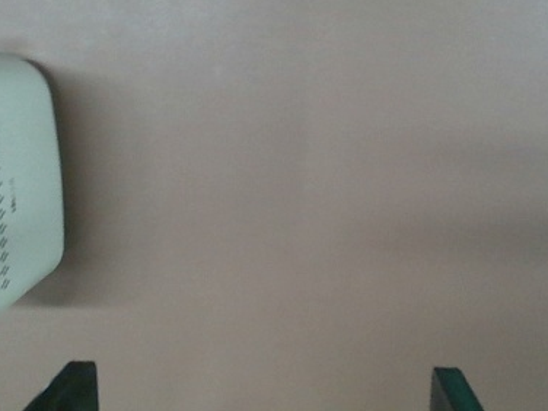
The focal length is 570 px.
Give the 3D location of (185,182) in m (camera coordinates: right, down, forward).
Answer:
(-0.099, -0.026, 0.642)

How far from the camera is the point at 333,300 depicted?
66.5 centimetres

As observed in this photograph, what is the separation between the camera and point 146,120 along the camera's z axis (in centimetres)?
62.7

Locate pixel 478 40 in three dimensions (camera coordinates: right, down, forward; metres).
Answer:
(0.217, -0.175, 0.581)

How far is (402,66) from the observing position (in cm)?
59.4

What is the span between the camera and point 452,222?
0.632 m

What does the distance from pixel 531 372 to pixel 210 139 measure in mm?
471

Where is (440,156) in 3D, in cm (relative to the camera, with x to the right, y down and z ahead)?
(18.5, -5.4, 61.5)

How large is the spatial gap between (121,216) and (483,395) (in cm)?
48.2

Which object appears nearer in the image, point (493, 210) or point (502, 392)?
point (493, 210)

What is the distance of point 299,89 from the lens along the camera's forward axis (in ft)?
1.992

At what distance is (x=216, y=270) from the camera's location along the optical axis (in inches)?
26.20

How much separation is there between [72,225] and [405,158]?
388mm

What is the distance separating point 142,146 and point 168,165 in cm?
3.6

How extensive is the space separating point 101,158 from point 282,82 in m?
0.220

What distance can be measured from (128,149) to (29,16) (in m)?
0.174

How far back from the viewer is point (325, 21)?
587mm

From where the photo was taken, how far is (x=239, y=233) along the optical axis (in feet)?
2.141

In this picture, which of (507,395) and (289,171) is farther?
(507,395)

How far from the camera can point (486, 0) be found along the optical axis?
57.1 centimetres

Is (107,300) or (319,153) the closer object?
(319,153)
